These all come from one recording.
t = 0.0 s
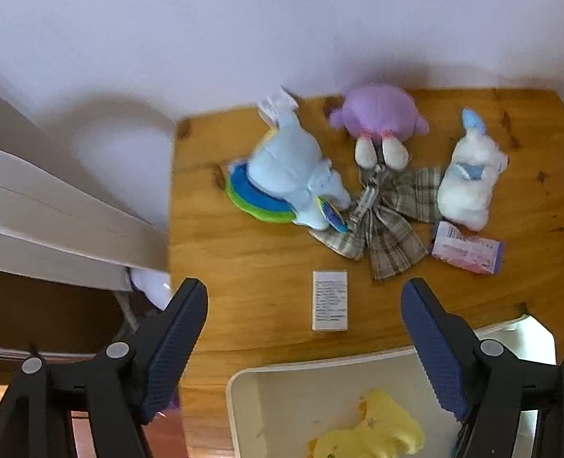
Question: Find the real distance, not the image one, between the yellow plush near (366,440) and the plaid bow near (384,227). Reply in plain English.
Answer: distance from the yellow plush near (366,440) to the plaid bow near (384,227) is roughly 8.9 inches

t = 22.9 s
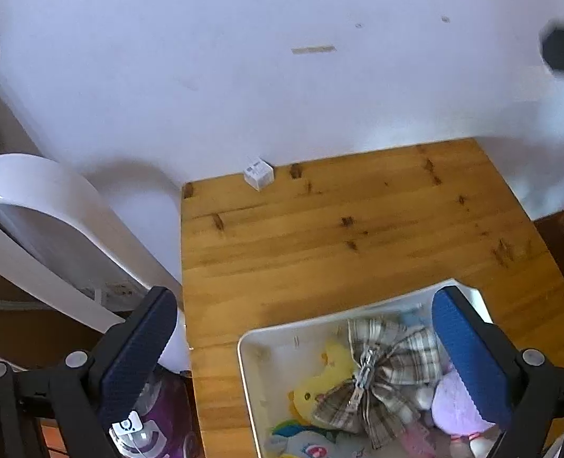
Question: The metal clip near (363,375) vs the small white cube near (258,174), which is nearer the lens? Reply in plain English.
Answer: Comparing how far the metal clip near (363,375) and the small white cube near (258,174) are from the camera, the nearer is the metal clip.

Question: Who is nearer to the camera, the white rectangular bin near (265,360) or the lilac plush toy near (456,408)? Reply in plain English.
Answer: Of the two, the white rectangular bin near (265,360) and the lilac plush toy near (456,408), the one nearest the camera is the lilac plush toy.

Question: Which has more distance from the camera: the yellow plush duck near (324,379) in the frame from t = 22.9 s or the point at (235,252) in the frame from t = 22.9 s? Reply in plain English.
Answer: Comparing how far the point at (235,252) in the frame from t = 22.9 s and the yellow plush duck near (324,379) in the frame from t = 22.9 s are from the camera, the farther is the point at (235,252) in the frame from t = 22.9 s.

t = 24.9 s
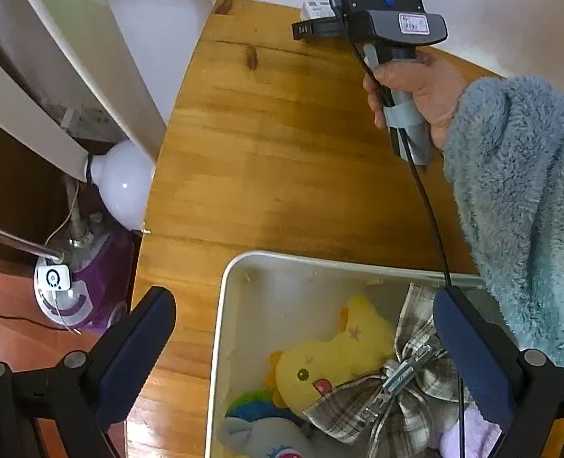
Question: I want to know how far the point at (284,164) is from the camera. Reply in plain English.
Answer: The distance from the camera to the point at (284,164) is 12.7 inches.

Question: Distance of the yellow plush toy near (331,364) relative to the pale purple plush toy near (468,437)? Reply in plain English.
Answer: Measured in 3D, the distance from the pale purple plush toy near (468,437) to the yellow plush toy near (331,364) is 5.6 inches.

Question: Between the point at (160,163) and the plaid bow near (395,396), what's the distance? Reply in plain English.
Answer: The actual distance between the point at (160,163) and the plaid bow near (395,396) is close to 11.4 inches.

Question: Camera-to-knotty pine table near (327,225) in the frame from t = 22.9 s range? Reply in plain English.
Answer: The knotty pine table near (327,225) in the frame from t = 22.9 s appears at a camera distance of 21.0 inches.

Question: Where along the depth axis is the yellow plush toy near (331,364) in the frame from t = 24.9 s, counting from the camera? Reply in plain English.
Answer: The depth at the yellow plush toy near (331,364) in the frame from t = 24.9 s is 9.1 inches.

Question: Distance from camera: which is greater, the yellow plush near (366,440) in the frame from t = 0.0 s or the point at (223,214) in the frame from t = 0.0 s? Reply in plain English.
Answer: In terms of distance to the camera, between the yellow plush near (366,440) in the frame from t = 0.0 s and the point at (223,214) in the frame from t = 0.0 s the larger belongs to the point at (223,214) in the frame from t = 0.0 s.

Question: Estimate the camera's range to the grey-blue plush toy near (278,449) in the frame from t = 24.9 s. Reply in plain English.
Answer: From where the picture was taken, the grey-blue plush toy near (278,449) in the frame from t = 24.9 s is about 8.0 inches away.

